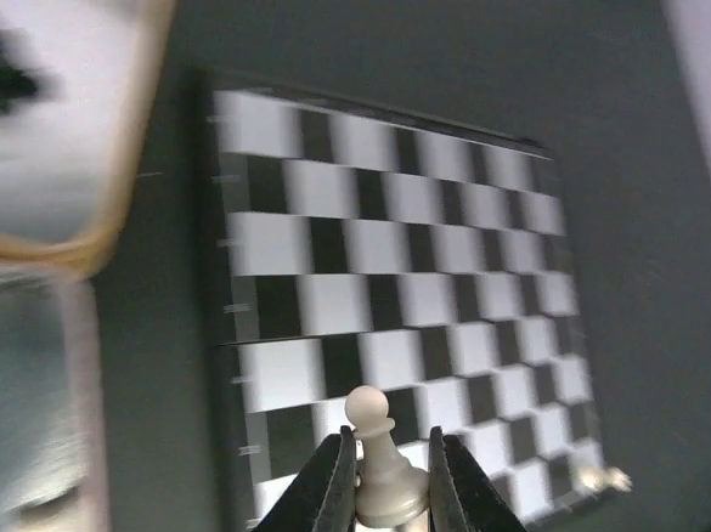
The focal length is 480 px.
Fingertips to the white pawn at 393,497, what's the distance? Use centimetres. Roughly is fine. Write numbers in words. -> one centimetre
